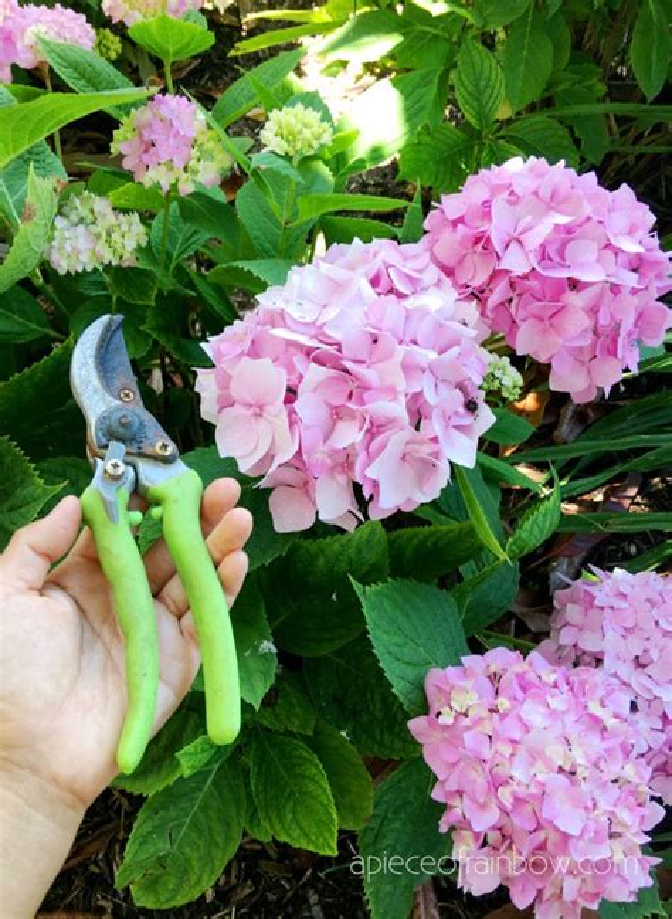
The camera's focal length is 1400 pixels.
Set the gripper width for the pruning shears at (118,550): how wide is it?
5.1 cm

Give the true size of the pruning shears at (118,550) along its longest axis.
21.3 cm

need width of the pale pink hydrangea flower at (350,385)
13.8 cm

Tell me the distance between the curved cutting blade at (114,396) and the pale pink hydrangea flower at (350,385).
12.4 cm

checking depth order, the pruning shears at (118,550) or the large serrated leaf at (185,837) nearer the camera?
the pruning shears

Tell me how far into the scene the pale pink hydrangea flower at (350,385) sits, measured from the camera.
70.3 cm

